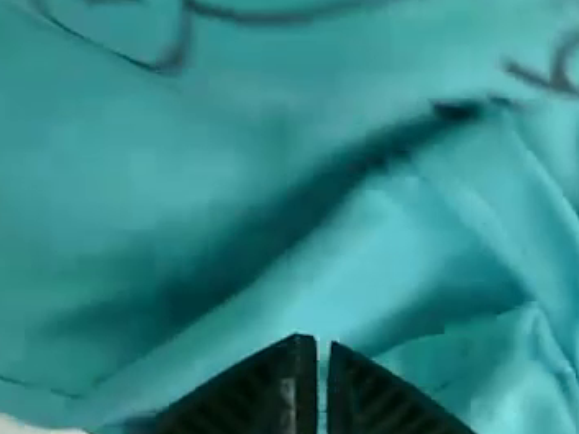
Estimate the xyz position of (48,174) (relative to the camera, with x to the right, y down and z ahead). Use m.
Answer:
(-0.048, -0.008, 0.154)

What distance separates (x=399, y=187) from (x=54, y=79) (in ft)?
0.229

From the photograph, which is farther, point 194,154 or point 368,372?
point 194,154

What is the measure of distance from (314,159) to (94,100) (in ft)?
0.145

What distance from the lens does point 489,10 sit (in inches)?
5.16

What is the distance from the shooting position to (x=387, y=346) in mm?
158

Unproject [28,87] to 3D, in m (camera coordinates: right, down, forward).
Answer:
(-0.050, -0.025, 0.151)

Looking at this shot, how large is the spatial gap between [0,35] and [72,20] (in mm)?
16

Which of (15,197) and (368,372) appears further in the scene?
(15,197)

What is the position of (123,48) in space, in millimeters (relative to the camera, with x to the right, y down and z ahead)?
(-31, -32, 145)

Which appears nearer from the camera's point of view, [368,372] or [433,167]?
[368,372]

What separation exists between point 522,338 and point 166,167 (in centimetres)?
8.1

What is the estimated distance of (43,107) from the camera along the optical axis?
0.151m

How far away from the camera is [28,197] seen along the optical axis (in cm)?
15.6

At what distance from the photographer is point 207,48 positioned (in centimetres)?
14.2

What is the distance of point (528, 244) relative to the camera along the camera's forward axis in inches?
5.78

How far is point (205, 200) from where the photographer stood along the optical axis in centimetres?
15.3

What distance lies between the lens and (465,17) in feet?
0.433

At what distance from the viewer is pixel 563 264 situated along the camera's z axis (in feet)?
0.483
